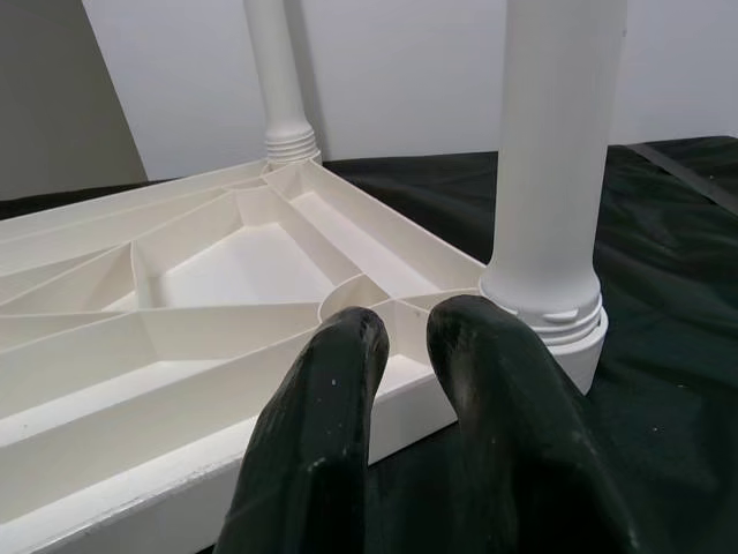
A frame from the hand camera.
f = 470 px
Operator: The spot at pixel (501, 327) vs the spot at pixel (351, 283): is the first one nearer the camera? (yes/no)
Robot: Yes.
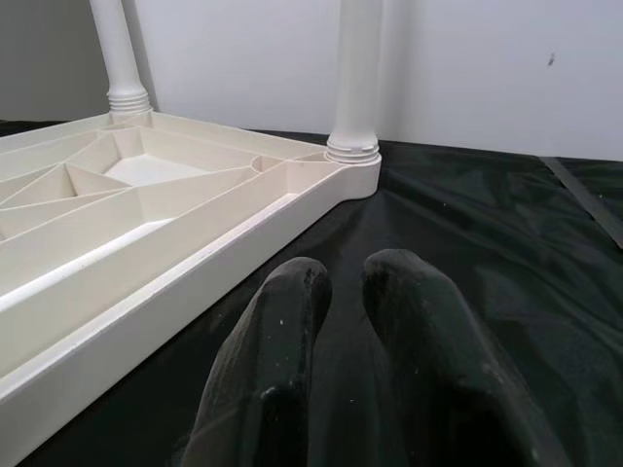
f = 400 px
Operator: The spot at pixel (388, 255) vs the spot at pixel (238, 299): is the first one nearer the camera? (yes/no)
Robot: Yes.
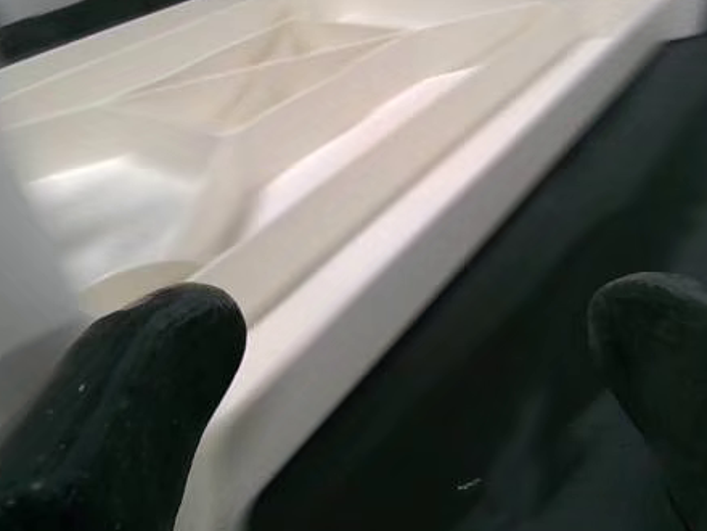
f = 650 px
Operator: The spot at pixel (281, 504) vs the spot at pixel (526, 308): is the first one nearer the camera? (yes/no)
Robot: Yes.
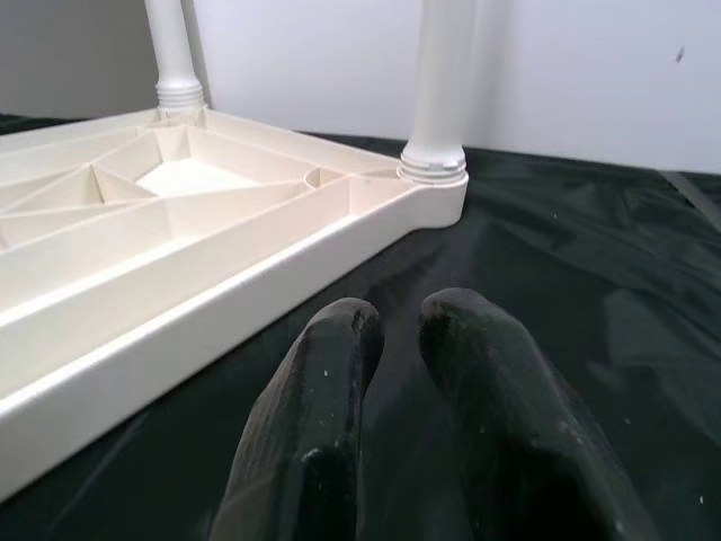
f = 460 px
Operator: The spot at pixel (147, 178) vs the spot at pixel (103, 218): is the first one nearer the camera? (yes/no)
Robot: No.
